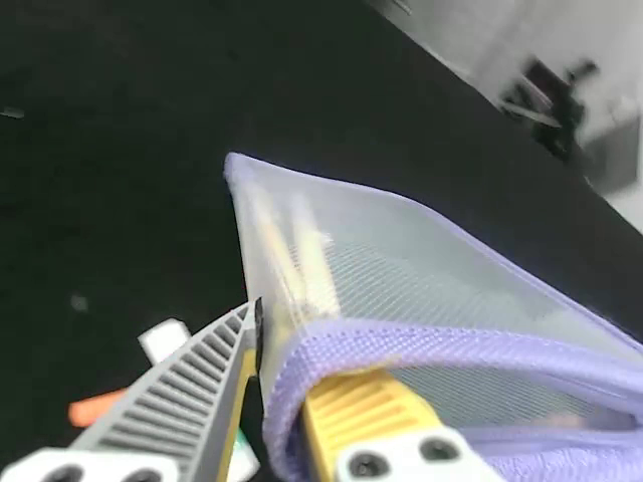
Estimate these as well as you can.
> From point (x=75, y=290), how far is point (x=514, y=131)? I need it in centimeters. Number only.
37.7
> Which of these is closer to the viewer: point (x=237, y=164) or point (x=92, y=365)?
point (x=92, y=365)
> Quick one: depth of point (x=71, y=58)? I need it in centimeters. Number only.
28.0
